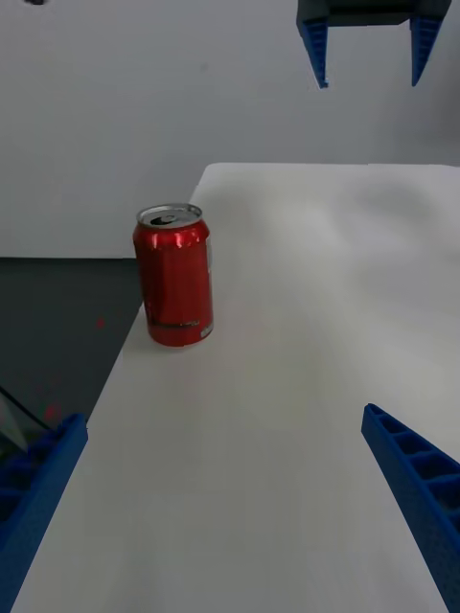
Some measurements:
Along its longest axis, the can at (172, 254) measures 131 mm.
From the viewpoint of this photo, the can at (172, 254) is 302 mm away.
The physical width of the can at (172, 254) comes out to 61 mm.
